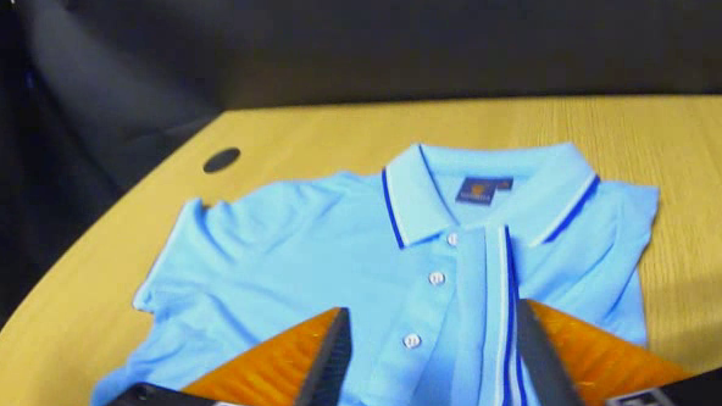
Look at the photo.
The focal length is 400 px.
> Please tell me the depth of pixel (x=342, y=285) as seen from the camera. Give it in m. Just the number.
0.251
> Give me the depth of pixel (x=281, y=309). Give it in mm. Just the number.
248
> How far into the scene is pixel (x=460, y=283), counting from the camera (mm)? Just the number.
205
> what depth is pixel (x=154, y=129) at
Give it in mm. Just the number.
638
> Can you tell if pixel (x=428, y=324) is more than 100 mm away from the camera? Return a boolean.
True
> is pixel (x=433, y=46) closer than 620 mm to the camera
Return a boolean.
True
